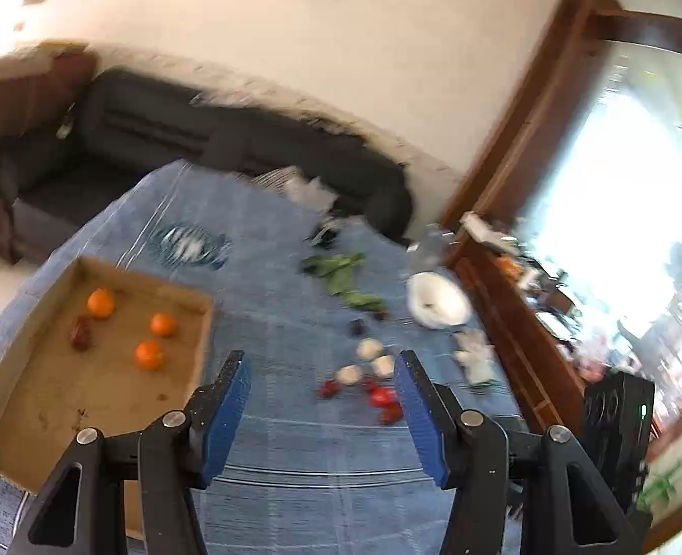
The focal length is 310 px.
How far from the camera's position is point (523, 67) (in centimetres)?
136.2

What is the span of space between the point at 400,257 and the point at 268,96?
1.153 meters

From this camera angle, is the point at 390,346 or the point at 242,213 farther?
the point at 242,213

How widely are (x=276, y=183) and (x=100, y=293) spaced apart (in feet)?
3.144

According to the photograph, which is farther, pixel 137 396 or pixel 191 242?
pixel 191 242

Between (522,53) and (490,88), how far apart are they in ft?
1.213

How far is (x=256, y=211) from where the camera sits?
0.697 m

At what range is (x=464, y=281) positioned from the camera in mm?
1266

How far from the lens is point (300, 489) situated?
27.4cm

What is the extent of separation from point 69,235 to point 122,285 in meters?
0.850

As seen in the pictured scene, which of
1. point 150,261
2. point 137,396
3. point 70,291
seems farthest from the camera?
point 150,261

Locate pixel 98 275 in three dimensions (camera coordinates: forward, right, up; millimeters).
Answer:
(324, -320, 2)

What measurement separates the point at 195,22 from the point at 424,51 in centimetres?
123.0

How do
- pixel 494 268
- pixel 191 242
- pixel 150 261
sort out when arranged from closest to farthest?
pixel 150 261, pixel 191 242, pixel 494 268

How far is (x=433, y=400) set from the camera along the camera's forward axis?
0.086m

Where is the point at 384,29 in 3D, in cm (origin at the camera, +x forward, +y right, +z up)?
(124.5, 24.8, 128.2)

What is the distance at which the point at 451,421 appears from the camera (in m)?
0.075

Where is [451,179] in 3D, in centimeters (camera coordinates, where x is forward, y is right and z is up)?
(174.9, 67.2, 58.8)

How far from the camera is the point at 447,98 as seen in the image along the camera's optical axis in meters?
1.485

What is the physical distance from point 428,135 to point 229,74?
1.133 meters

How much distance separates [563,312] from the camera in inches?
36.85

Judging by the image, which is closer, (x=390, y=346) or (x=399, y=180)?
(x=390, y=346)

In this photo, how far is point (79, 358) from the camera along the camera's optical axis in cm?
24.5
